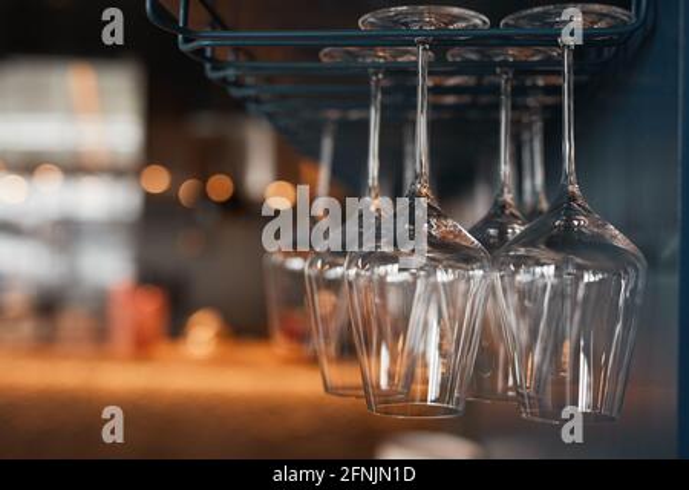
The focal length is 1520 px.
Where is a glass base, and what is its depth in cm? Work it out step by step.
Location: (424, 19)
Edges: (359, 20), (487, 19)
Span in pixels = √((487 − 359)² + (20 − 19)²) = 128 px
Real span ≈ 7.1 cm
Depth = focal length × real span ÷ span in pixels = 1520 × 7.1 ÷ 128 = 84.3 cm
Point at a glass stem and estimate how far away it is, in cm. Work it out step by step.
Location: (423, 123)
Edges: (421, 196), (423, 40)
Span in pixels = √((423 − 421)² + (196 − 40)²) = 156 px
Real span ≈ 8.9 cm
Depth = focal length × real span ÷ span in pixels = 1520 × 8.9 ÷ 156 = 86.7 cm
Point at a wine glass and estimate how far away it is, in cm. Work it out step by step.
Location: (426, 288)
Edges: (417, 417), (426, 6)
Span in pixels = √((426 − 417)² + (417 − 6)²) = 411 px
Real span ≈ 22.9 cm
Depth = focal length × real span ÷ span in pixels = 1520 × 22.9 ÷ 411 = 84.7 cm
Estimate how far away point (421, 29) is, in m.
0.848
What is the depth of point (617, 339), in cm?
84.6
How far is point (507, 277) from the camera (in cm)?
84.9
